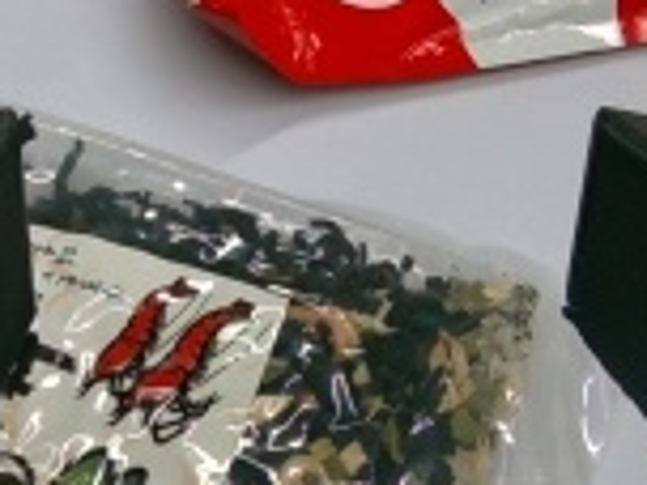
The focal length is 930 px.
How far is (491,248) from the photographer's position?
0.267m

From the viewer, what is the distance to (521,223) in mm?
278

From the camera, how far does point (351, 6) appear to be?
31.0 centimetres

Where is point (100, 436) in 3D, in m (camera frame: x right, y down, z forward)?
(-0.047, 0.041, 0.192)

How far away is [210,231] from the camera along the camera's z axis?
23.8cm

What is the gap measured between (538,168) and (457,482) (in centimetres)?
11.7

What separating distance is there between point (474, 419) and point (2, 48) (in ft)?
0.601

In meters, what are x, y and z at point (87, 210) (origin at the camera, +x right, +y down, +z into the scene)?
(-0.062, -0.008, 0.237)

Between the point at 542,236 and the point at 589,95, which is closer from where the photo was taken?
the point at 542,236

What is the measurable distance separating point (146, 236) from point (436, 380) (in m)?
0.080

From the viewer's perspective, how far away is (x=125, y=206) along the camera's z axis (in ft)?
0.788

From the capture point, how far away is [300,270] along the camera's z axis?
0.234 metres

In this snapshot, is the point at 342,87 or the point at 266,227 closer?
the point at 266,227

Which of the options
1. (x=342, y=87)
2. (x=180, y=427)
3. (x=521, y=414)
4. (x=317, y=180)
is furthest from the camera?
(x=342, y=87)

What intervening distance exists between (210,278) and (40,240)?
0.144ft

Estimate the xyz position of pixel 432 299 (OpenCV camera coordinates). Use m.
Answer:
(0.027, 0.015, 0.242)

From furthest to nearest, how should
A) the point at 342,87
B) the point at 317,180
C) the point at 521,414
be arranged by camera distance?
the point at 342,87, the point at 317,180, the point at 521,414

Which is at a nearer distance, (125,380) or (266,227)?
(125,380)

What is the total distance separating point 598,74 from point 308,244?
13.8 cm

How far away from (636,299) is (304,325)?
4.97 inches

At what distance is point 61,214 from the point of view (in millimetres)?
233

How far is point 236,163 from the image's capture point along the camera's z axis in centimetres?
27.4

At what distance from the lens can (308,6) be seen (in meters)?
0.303
